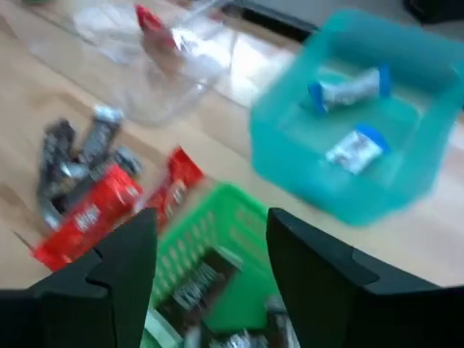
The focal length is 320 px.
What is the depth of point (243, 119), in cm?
31.4
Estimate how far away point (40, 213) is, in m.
0.261
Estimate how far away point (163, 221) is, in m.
0.241
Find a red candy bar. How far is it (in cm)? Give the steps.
Pixel: (106, 204)
Opposite edges: (48, 266), (130, 178)
Apparent span = sqrt((130 - 48)^2 + (266 - 178)^2) = 120 px
True span ≈ 8.9 cm
Distance from the camera = focal length * true span / apparent span = 320 * 8.9 / 120 = 23.7 cm
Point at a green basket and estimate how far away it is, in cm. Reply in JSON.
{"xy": [224, 223], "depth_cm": 22.7}
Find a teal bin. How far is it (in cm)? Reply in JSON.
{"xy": [360, 42], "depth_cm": 31.1}
